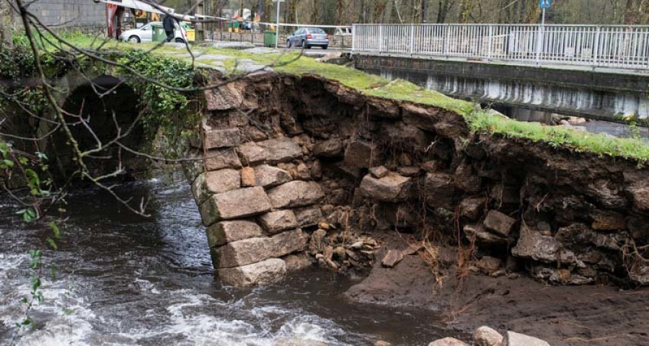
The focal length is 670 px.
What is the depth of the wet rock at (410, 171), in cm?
970.3
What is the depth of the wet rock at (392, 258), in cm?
928.9
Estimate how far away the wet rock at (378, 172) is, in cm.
986.7
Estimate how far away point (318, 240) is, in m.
10.148
